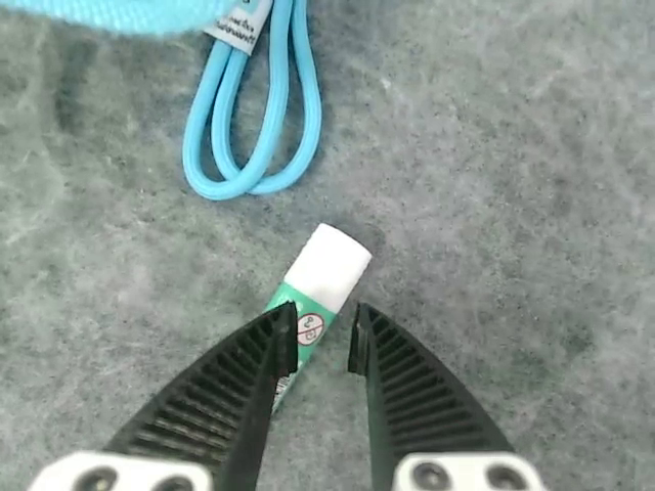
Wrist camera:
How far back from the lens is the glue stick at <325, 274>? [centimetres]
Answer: 13.5 centimetres
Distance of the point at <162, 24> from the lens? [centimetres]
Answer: 9.1 centimetres
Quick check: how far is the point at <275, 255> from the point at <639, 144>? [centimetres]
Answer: 13.7 centimetres
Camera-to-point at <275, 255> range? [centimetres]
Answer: 15.3 centimetres
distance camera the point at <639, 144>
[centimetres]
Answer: 16.9 centimetres
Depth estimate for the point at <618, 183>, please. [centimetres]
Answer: 16.7 centimetres
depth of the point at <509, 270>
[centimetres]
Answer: 16.1 centimetres
